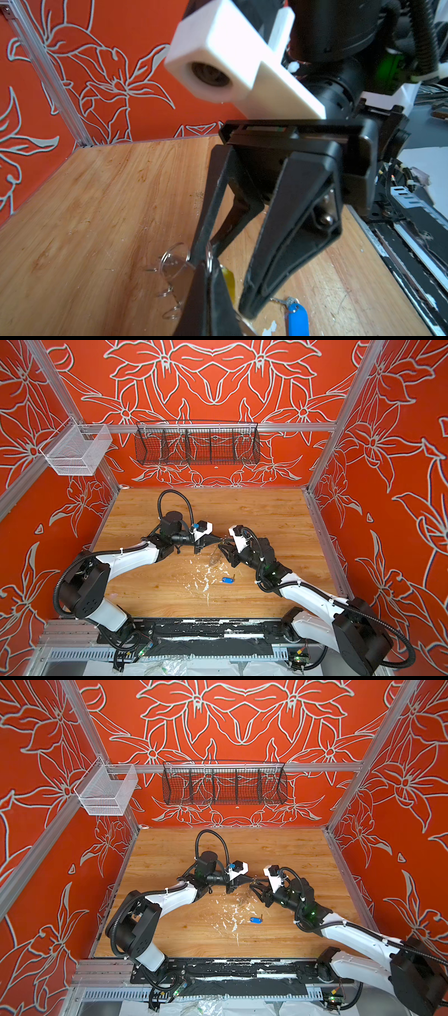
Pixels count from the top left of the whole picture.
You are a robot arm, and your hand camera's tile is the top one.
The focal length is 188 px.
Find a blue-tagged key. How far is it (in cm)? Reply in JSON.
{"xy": [297, 320], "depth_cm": 22.6}
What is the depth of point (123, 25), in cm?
51.2
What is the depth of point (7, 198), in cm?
45.6
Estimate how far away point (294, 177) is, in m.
0.10
